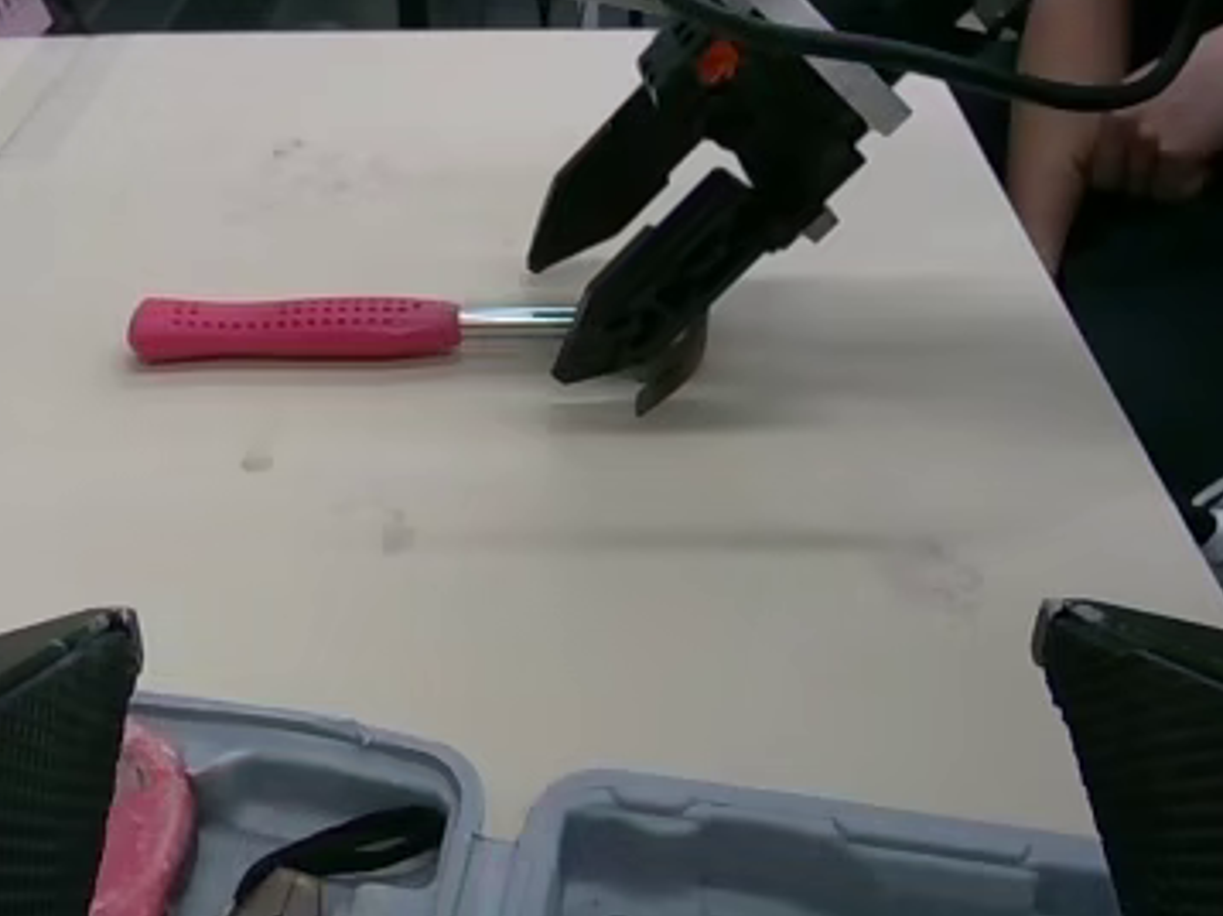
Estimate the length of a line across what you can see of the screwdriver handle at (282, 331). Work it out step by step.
True span ≈ 10.8 cm
Edge pixels: (128, 331), (459, 331)
Span in the image = 459 - 128 = 331 px
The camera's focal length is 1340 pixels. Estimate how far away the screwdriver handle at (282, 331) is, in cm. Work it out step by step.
Depth = focal length · true span / span in the image = 1340 · 10.8 / 331 = 43.7 cm
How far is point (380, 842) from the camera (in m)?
0.266
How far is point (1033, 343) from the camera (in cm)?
42.0
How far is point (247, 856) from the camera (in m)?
0.268
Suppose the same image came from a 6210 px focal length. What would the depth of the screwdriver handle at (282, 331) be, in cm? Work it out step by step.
Depth = focal length · true span / span in the image = 6210 · 10.8 / 331 = 202.6 cm
